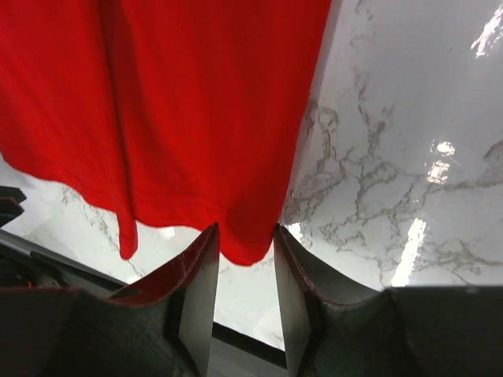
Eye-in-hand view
required lateral move for the red cloth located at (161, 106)	left
